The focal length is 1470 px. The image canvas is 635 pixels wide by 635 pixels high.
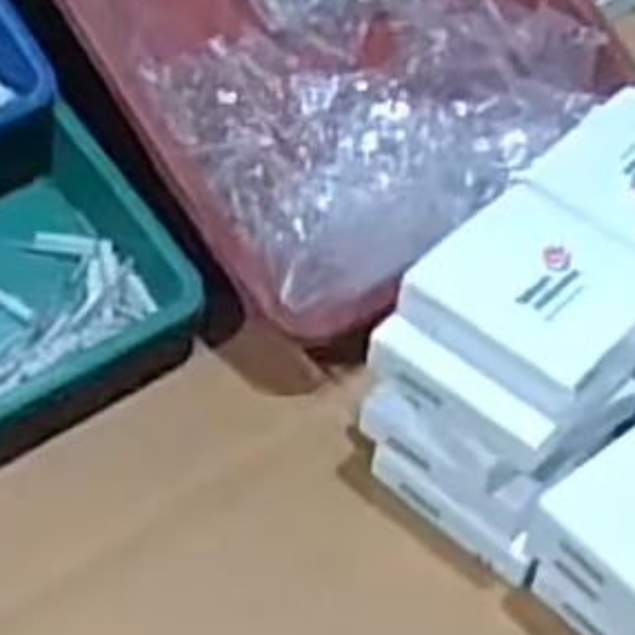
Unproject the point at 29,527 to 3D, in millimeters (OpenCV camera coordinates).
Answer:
(-127, 93, 646)

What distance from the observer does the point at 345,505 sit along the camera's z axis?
2.164ft

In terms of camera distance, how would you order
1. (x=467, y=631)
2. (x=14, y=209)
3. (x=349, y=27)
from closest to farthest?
(x=467, y=631), (x=14, y=209), (x=349, y=27)

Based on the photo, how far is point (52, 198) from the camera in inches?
28.28

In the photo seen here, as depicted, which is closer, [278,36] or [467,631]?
[467,631]

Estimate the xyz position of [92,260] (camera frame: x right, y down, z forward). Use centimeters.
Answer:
(-10.9, -2.7, 70.8)

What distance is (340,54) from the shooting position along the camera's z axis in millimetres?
789

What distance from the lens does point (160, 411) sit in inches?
26.83

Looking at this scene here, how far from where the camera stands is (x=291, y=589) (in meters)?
0.64

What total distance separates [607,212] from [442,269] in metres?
0.08

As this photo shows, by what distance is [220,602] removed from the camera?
0.64 meters

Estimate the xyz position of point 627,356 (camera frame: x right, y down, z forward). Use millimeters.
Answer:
(127, 16, 609)

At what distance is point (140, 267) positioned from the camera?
71.0cm

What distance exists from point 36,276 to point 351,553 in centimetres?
20.1

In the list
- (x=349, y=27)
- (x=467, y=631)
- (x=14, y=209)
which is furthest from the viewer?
(x=349, y=27)

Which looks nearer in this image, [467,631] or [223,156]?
[467,631]

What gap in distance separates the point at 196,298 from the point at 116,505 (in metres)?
0.10

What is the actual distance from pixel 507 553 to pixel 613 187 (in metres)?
0.17

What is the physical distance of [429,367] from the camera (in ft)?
1.97

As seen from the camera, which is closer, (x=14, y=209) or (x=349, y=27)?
(x=14, y=209)

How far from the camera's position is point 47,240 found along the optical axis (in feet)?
2.33

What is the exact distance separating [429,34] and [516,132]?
0.278 ft

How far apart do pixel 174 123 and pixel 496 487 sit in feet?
0.82
